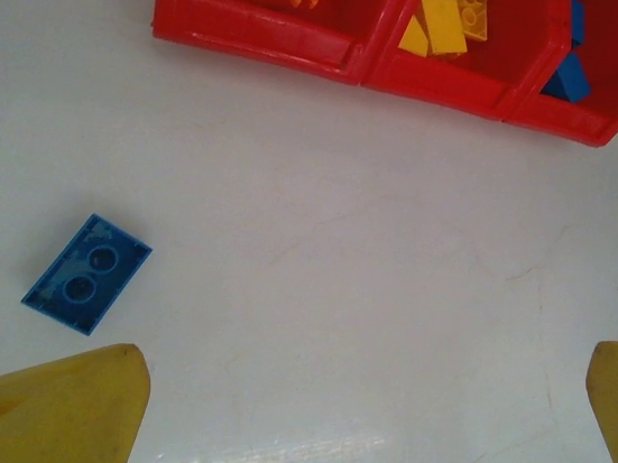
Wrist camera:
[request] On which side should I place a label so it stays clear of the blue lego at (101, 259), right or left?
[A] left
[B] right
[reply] [B] right
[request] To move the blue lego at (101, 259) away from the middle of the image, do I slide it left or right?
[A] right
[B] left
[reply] [B] left
